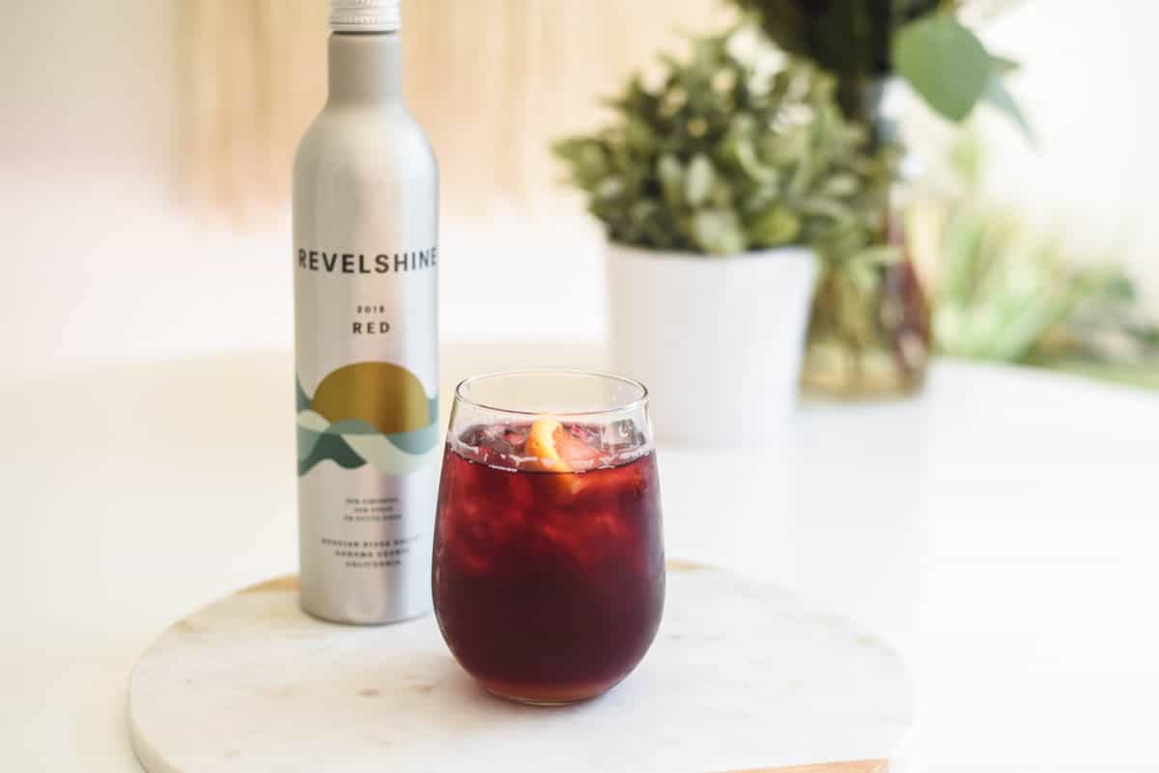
1. distance camera the spot at pixel <752, 402>
124 cm
2. distance camera the stemless wine glass at pixel <550, 533>
82 cm
3. distance camera the green plant at pixel <735, 157>
120 cm
4. distance camera the white planter pot at pixel <712, 339>
122 cm
5. distance camera the spot at pixel <755, 384>
124 cm
6. distance camera the spot at pixel <111, 408>
129 cm
7. Range to the spot at pixel <78, 417>?
127 cm
